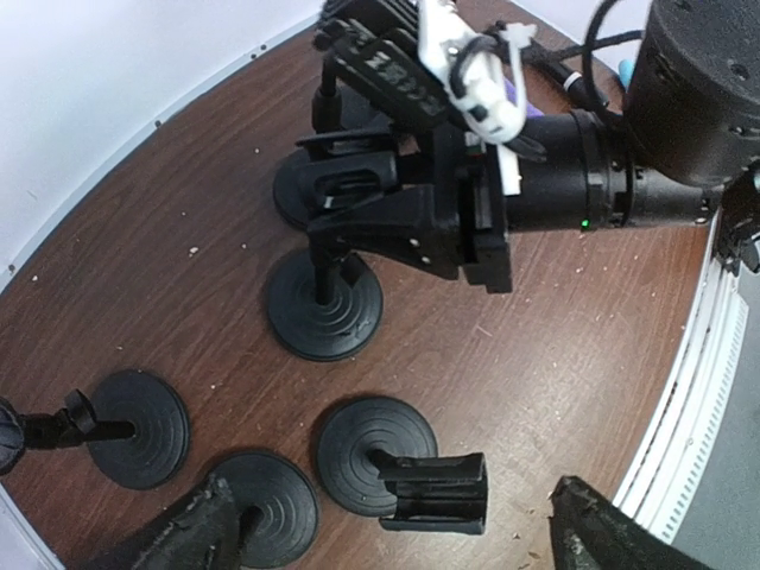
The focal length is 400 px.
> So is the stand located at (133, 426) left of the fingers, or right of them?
left
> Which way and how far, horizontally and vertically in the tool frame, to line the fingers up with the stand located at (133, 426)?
left by 236mm / down by 145mm
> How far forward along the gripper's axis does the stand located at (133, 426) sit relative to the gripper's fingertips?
~160mm
